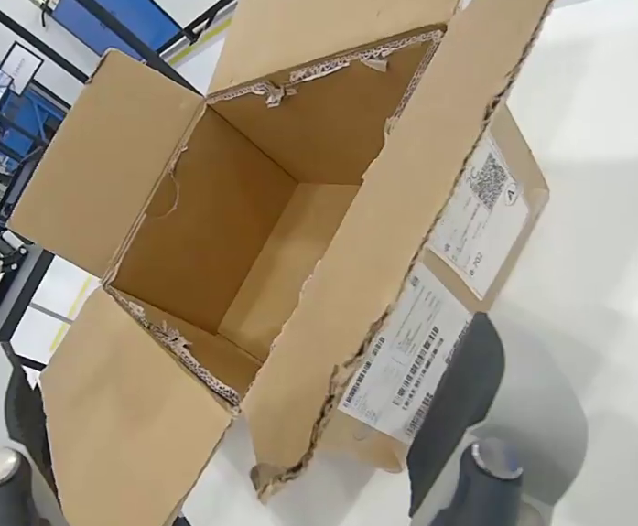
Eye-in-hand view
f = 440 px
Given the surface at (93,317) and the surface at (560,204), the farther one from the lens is the surface at (93,317).
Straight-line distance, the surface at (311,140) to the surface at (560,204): 0.215 m.
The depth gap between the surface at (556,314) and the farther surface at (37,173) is 0.126 m.
